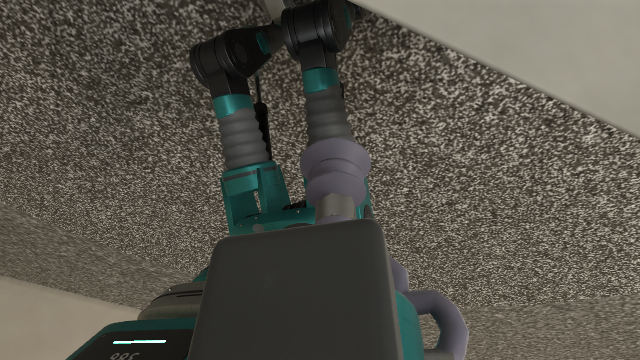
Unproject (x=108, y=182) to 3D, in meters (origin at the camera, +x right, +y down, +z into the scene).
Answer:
(-1.044, 0.012, 1.902)

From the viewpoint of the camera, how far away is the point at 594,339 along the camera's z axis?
2667 mm

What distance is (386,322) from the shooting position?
0.054 m

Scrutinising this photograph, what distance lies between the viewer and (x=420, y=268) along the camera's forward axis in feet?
7.198

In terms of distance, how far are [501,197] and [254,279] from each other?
5.810 ft

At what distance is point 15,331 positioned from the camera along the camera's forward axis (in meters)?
2.883

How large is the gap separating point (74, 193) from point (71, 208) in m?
0.176

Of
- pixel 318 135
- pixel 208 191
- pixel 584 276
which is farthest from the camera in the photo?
pixel 584 276

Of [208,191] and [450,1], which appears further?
[208,191]

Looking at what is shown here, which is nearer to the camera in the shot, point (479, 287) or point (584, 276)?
point (584, 276)

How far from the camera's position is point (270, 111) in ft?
4.693

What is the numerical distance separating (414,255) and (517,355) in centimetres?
175.8

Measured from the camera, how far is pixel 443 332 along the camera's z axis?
0.088 m

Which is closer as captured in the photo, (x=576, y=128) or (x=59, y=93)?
(x=576, y=128)

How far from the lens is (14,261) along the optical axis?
2.802m

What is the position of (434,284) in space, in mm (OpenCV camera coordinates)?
(690, 630, 2322)

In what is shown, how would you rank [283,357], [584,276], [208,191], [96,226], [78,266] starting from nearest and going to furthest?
1. [283,357]
2. [208,191]
3. [584,276]
4. [96,226]
5. [78,266]

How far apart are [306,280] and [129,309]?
147.14 inches

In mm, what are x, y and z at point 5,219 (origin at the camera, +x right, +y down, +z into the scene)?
(-1897, 238, 2323)

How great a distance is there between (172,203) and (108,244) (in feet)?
2.540

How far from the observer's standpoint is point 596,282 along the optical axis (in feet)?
6.852

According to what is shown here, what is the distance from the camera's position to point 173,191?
1.896 meters
